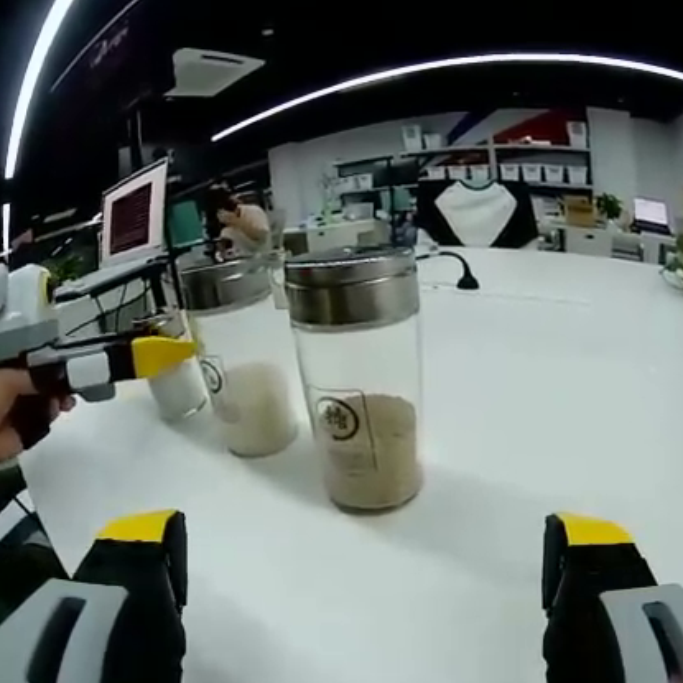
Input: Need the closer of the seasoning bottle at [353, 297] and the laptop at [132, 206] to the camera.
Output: The seasoning bottle is nearer.
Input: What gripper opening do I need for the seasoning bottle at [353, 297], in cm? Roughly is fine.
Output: Somewhere near 5cm.
